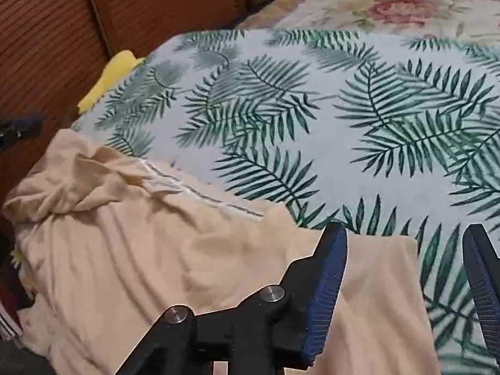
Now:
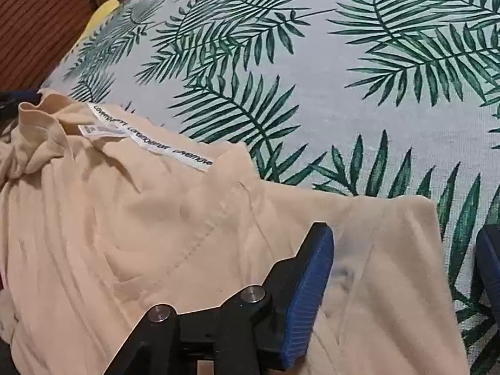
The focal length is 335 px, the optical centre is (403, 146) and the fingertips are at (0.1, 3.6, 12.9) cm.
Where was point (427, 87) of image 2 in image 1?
[407, 162]
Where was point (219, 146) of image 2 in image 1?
[262, 203]
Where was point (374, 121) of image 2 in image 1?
[371, 187]
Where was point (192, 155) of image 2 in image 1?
[243, 208]
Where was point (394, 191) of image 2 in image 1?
[385, 234]
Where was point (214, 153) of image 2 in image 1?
[259, 208]
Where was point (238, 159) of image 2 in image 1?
[280, 212]
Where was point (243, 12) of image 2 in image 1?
[263, 91]
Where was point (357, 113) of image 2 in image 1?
[359, 182]
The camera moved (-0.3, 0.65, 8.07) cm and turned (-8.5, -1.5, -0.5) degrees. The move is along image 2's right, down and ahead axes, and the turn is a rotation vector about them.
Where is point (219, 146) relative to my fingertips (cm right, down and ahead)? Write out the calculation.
In image 1: (262, 203)
Lens distortion: too large to triangulate
Depth ≈ 15.3 cm
Right of the camera ≈ -9.4 cm
Down from the camera ≈ 0.0 cm
From the fingertips = (right, down, depth) - fingertips = (-9.4, 0.0, 15.3) - (0.1, 3.6, 12.9) = (-9.5, -3.6, 2.4) cm
Would closing now pinch that exact spot? no
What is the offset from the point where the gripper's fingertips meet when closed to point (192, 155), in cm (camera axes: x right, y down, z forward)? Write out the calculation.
In image 1: (243, 208)
Lens distortion: too large to triangulate
Depth ≈ 14.4 cm
Right of the camera ≈ -10.6 cm
Down from the camera ≈ 0.4 cm
From the fingertips = (right, down, depth) - fingertips = (-10.6, 0.4, 14.4) - (0.1, 3.6, 12.9) = (-10.7, -3.2, 1.5) cm
Would closing now pinch that exact spot? no
